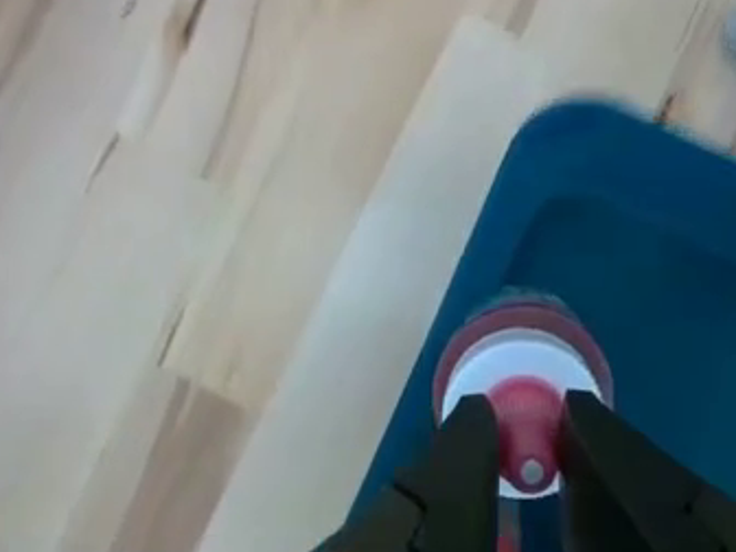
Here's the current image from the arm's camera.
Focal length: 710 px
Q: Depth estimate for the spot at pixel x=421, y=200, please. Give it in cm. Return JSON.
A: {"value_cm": 23.2}
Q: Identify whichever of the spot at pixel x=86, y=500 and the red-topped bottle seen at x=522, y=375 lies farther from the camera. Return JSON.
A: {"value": "spot at pixel x=86, y=500"}
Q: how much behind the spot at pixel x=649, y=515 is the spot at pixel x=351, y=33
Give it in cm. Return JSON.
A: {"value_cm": 17.4}
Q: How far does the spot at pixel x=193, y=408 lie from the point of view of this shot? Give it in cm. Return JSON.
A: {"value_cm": 24.5}
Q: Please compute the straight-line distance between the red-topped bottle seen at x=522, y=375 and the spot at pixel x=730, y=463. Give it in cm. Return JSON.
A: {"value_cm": 13.6}
